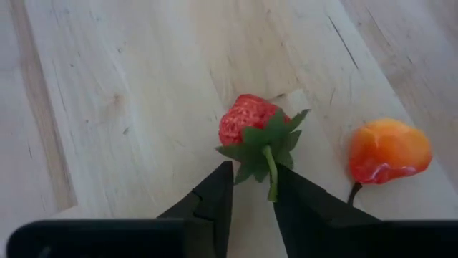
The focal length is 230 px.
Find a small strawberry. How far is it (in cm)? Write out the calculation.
Pixel: (249, 122)
Endpoints: (247, 178), (267, 102)
Span in the image = √((267 − 247)² + (178 − 102)²) = 79 px
Actual span ≈ 3.6 cm
Depth = focal length × actual span ÷ span in the image = 230 × 3.6 ÷ 79 = 10.5 cm
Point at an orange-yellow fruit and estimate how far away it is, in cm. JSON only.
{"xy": [387, 151], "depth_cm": 9.6}
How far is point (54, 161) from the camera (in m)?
0.119
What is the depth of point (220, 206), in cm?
6.7
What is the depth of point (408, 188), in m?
0.115
